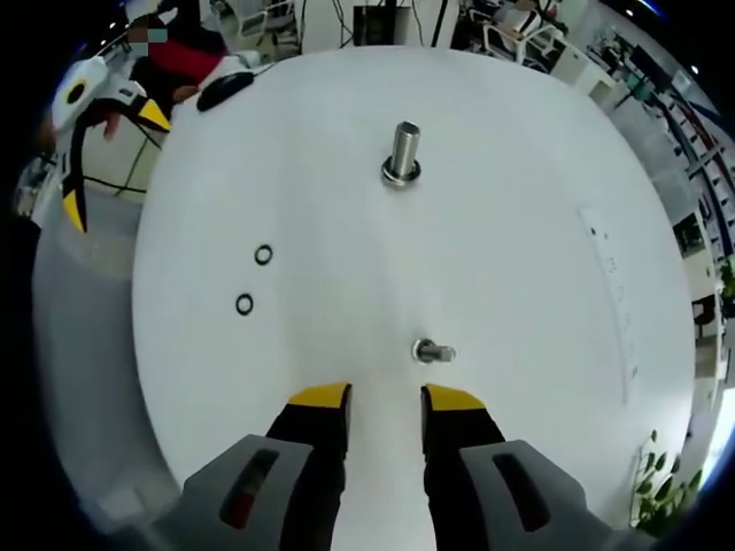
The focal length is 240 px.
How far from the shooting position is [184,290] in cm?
18.4

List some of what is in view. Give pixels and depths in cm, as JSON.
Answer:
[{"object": "large upright bolt", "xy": [400, 152], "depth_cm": 17.7}, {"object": "small bolt", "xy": [433, 350], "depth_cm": 16.5}]

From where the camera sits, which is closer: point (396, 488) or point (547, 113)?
point (396, 488)

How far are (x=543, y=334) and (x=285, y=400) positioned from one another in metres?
0.24

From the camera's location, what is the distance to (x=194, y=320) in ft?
0.58

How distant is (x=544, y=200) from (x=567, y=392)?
0.22m

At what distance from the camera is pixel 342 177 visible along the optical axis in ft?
0.72

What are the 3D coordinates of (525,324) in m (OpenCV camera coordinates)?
(0.137, 0.040, 0.192)

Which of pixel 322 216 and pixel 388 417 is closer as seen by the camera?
pixel 388 417

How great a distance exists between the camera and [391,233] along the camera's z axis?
20.7 centimetres

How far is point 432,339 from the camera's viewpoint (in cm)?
18.6

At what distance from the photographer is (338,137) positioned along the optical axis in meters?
0.24

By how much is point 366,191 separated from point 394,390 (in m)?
0.17

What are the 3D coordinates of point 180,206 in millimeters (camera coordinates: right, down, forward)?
(-229, -87, 207)

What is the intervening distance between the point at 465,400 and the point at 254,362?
0.16 m

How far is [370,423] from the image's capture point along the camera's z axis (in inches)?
6.56

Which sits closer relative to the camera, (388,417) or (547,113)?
(388,417)

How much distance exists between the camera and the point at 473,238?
0.691 ft
